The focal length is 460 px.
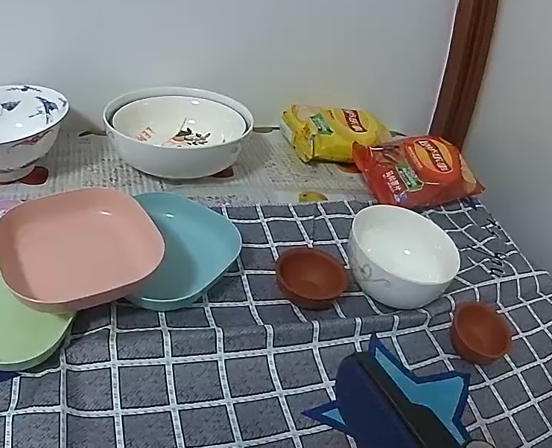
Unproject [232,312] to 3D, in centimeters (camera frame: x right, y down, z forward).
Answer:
(-3.9, 8.1, 41.5)

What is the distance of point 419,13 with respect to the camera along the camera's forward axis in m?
0.731

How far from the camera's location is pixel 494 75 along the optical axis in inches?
29.56

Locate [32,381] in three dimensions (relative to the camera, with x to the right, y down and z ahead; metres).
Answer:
(-0.182, 0.125, 0.303)

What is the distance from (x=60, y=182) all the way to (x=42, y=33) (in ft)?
0.734

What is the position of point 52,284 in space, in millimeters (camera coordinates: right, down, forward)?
(-188, 53, 356)

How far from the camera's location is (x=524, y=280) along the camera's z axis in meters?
0.521

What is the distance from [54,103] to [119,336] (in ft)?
1.193

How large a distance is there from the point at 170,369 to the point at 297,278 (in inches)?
6.41

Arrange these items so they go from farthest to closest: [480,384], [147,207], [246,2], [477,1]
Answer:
[477,1] → [246,2] → [147,207] → [480,384]

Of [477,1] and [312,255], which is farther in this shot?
[477,1]

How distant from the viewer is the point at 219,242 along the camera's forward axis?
466mm

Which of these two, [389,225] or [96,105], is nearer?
[389,225]

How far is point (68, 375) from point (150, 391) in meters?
0.066

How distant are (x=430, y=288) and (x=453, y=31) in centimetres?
58.4

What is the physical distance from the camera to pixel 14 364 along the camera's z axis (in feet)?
0.948

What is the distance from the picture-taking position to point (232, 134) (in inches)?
24.42

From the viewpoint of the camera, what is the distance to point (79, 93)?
610mm

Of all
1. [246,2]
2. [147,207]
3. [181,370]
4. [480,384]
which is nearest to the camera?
[181,370]

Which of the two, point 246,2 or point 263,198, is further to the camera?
point 246,2

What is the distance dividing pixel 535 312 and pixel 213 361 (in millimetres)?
397

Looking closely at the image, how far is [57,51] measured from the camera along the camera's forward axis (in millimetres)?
563

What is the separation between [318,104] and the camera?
76.7 cm
